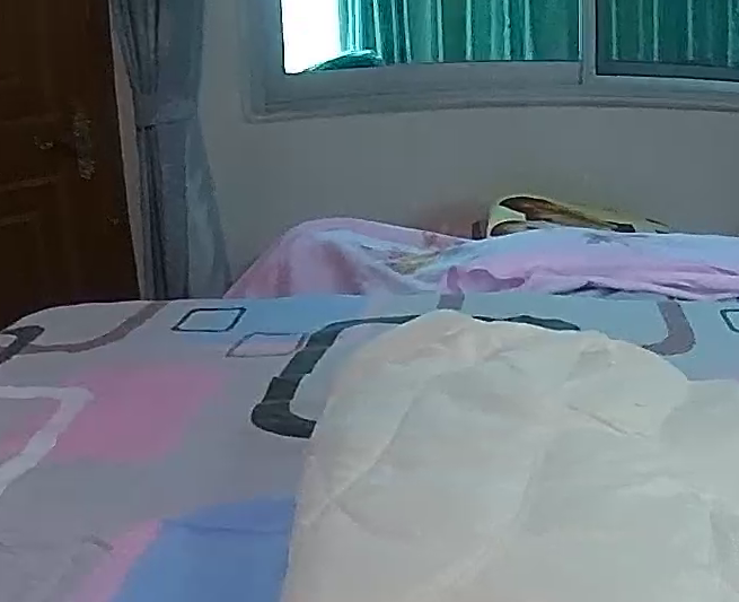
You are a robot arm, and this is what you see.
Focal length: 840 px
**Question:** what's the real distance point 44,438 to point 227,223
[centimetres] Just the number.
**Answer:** 167

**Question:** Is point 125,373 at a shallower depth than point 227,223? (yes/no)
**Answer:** Yes.

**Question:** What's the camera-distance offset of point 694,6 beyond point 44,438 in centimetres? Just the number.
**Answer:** 143

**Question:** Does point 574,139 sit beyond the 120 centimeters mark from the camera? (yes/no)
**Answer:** Yes.

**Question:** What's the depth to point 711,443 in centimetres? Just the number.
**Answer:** 36

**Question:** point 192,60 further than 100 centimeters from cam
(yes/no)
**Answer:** Yes.

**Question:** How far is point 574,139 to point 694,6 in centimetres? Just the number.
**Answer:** 50

